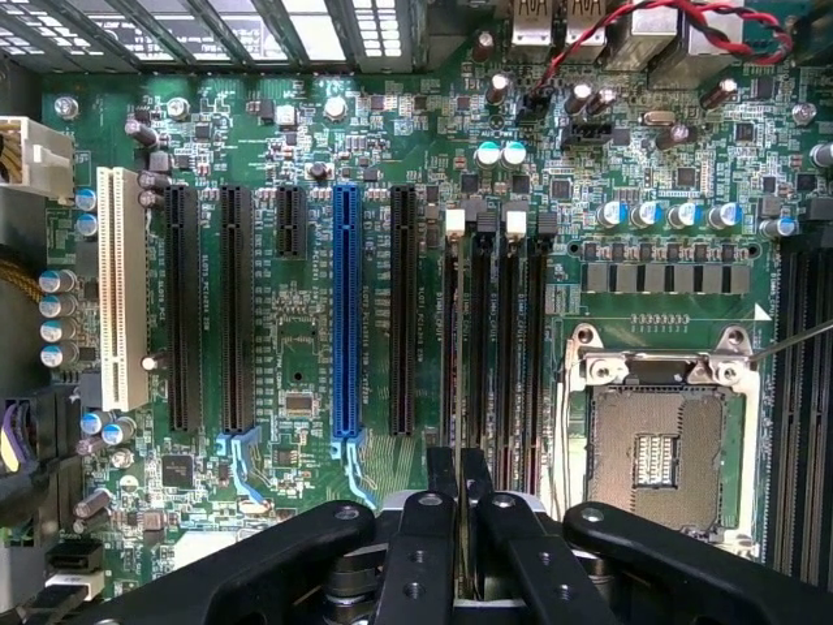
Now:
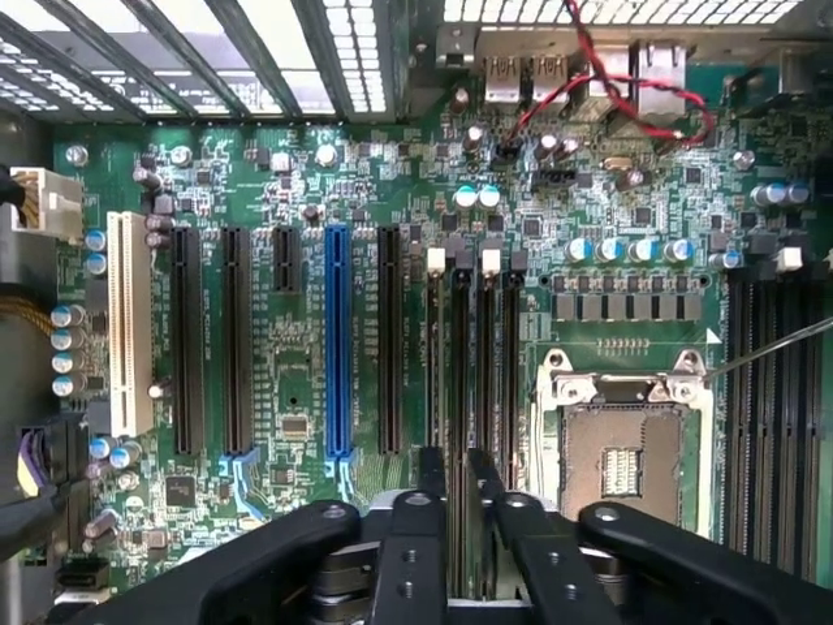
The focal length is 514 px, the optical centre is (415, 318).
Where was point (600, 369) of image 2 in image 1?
[634, 347]
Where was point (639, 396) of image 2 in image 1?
[677, 377]
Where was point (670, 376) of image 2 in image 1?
[713, 356]
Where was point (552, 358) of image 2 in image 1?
[581, 334]
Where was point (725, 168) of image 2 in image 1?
[782, 124]
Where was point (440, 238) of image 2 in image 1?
[460, 200]
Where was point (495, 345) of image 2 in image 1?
[518, 319]
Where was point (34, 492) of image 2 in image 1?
[15, 468]
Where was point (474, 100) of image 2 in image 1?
[499, 46]
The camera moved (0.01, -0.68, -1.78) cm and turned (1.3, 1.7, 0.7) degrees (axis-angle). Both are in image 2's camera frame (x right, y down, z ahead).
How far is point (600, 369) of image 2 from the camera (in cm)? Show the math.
Match in image 1: (634, 347)
Lens distortion: small
Without the rotation = (634, 347) rotated by (-1.3, -1.7, -0.7) degrees = (617, 356)
Parallax in x = 617 - 600 = 17 px
Pixels from centre = 617 - 415 = 202 px
Depth = (focal length * move right - pixels from centre * move ahead) / parallax = (514 * 0.01 - 202 * (-1.78)) / 17 = (5.14 - (-359.56)) / 17 = 364.7 / 17 = 21.5 cm
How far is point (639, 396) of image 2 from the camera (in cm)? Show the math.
Match in image 1: (677, 377)
Lens distortion: small
Without the rotation = (677, 377) rotated by (-1.3, -1.7, -0.7) degrees = (660, 385)
Parallax in x = 660 - 639 = 21 px
Pixels from centre = 660 - 415 = 245 px
Depth = (focal length * move right - pixels from centre * move ahead) / parallax = (514 * 0.01 - 245 * (-1.78)) / 21 = (5.14 - (-436.1)) / 21 = 441.24 / 21 = 21.0 cm
